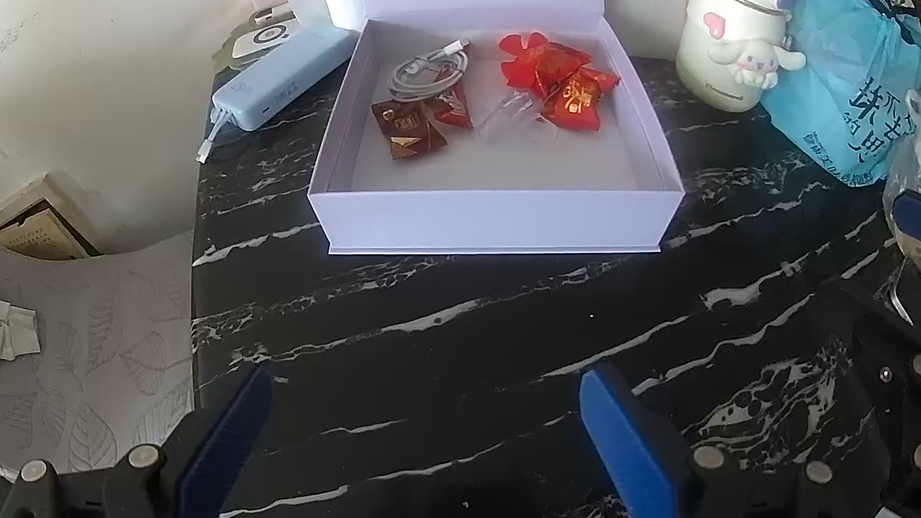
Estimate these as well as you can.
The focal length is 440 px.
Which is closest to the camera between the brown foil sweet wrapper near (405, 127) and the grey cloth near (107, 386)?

Should be the brown foil sweet wrapper.

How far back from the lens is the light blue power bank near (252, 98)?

About 14.4 inches.

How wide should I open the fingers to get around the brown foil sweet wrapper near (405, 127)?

My estimate is 1.4 inches.

